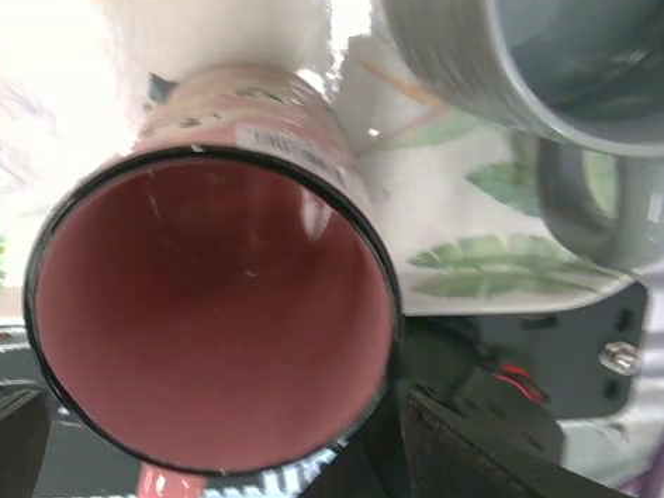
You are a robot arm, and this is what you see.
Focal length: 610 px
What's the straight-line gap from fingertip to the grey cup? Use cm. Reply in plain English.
The distance from the fingertips to the grey cup is 17.2 cm.
